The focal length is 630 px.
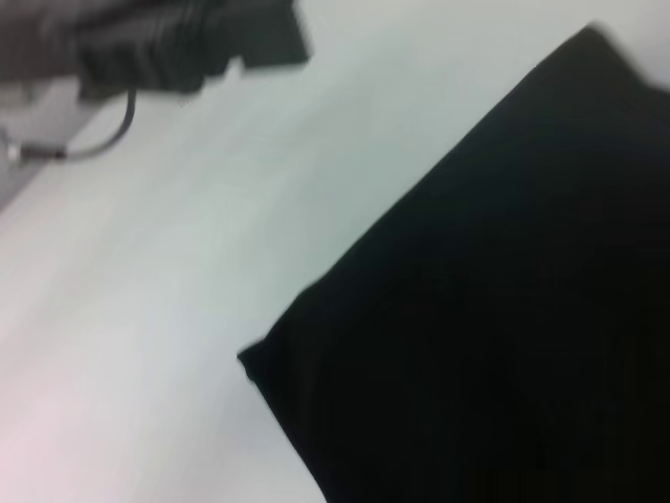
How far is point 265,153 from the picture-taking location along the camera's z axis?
0.443 metres

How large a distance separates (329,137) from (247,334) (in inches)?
5.74

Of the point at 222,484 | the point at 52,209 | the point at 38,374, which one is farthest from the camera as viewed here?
the point at 52,209

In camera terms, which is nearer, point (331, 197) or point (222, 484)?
point (222, 484)

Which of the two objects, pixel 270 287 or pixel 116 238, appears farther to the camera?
pixel 116 238

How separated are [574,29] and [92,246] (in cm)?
36.6

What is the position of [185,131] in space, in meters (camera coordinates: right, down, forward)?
(-0.128, -0.100, 0.524)

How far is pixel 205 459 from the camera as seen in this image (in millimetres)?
310

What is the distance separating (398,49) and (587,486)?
31.1 centimetres

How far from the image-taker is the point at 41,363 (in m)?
0.432

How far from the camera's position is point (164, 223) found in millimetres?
456

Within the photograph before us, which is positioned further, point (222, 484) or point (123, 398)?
point (123, 398)

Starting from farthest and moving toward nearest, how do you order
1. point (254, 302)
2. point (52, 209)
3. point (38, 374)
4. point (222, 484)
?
point (52, 209) → point (38, 374) → point (254, 302) → point (222, 484)

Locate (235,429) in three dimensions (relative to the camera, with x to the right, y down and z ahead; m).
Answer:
(-0.052, 0.086, 0.312)

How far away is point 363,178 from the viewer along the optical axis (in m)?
0.374

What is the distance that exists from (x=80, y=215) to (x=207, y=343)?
0.238m

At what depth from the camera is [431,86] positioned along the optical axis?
0.392 metres

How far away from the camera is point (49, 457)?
0.367m

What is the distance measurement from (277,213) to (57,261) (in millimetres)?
216

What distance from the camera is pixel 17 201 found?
0.620 metres

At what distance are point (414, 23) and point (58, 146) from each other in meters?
0.392

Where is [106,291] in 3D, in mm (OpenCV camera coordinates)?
(-163, 27, 442)

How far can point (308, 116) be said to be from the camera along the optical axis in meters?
0.443
